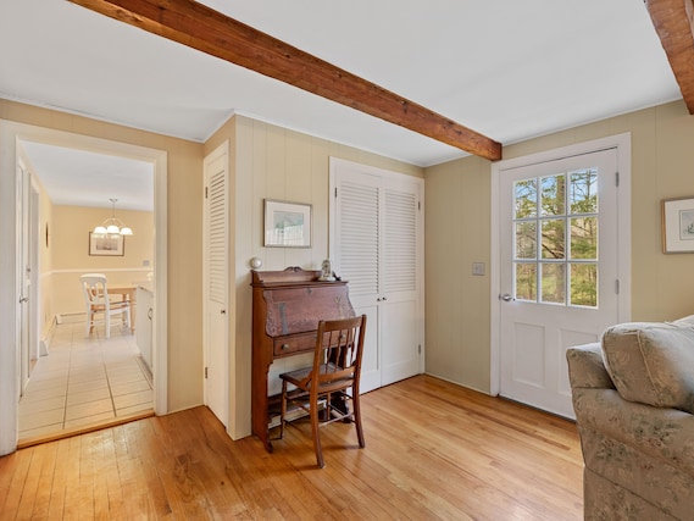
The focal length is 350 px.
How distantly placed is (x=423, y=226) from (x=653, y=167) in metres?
1.90

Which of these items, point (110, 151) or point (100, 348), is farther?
point (100, 348)

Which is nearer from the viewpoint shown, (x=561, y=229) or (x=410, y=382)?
(x=561, y=229)

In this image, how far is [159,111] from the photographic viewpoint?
2395mm

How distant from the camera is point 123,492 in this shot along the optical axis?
185 cm

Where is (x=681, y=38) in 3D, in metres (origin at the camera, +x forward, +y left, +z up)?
(1.42, -1.38, 0.92)

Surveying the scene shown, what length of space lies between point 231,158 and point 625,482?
2638 mm

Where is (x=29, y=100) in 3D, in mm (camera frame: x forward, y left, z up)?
(2254, 2037, 1027)

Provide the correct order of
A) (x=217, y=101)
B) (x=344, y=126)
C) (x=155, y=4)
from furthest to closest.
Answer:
(x=344, y=126), (x=217, y=101), (x=155, y=4)

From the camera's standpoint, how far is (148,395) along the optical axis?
10.2ft

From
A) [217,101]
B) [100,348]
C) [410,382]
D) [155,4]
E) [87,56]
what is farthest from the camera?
[100,348]

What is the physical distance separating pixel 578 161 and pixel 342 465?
2719mm

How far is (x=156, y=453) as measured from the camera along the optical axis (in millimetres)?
2230

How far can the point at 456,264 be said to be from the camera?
3.42 metres

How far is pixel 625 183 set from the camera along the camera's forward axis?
7.80 feet

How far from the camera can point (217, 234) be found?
2653mm

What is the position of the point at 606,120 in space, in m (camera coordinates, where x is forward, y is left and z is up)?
(2.47, -1.87, 1.01)

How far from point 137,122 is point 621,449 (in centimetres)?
332

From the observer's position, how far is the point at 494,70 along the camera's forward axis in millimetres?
1896

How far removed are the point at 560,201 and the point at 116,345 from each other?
553 centimetres

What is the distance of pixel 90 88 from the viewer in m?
2.09

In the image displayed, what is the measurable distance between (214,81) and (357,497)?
2.42 m

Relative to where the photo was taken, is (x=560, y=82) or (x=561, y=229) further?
(x=561, y=229)
